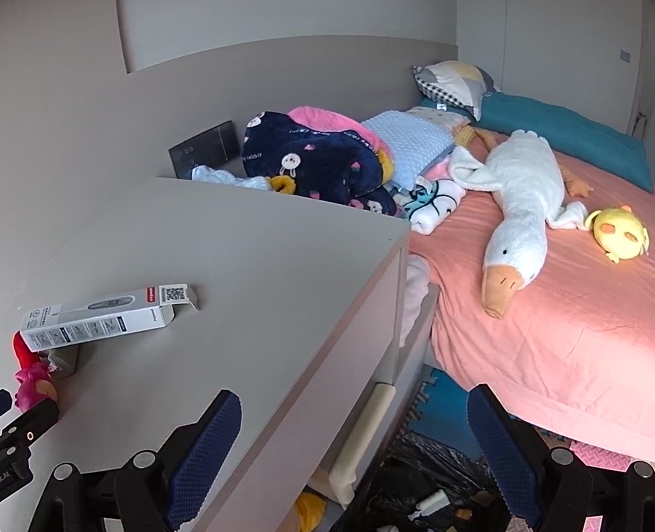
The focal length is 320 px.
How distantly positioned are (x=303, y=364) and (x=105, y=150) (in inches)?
20.36

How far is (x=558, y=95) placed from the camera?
1853 mm

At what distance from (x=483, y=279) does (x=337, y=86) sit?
0.78 metres

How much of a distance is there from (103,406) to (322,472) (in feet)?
1.19

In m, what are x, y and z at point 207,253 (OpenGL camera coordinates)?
(-0.124, 0.015, -0.318)

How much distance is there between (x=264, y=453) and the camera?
18.0cm

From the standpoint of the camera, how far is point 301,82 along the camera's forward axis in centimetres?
81.2

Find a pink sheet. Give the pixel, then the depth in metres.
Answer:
(615,331), 0.498 metres

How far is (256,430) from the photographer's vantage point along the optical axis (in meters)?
0.17

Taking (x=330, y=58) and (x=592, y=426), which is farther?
(x=330, y=58)

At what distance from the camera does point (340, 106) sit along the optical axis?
101.0 cm

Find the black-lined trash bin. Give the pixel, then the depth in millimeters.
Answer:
[421,524], 585 millimeters

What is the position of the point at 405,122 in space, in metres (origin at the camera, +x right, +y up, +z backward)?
(0.244, 0.479, -0.967)

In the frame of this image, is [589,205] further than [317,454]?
Yes

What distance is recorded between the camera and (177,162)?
575 mm

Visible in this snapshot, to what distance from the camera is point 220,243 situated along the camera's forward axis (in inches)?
12.96

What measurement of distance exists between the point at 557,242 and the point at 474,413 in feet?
2.81

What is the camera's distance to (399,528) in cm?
58.4

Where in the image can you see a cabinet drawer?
(332, 373)

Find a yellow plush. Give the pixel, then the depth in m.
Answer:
(621, 231), 0.628 m

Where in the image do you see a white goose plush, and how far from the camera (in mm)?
(520, 200), 716 mm

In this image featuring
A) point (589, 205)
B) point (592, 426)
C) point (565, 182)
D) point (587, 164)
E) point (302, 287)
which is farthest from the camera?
point (587, 164)
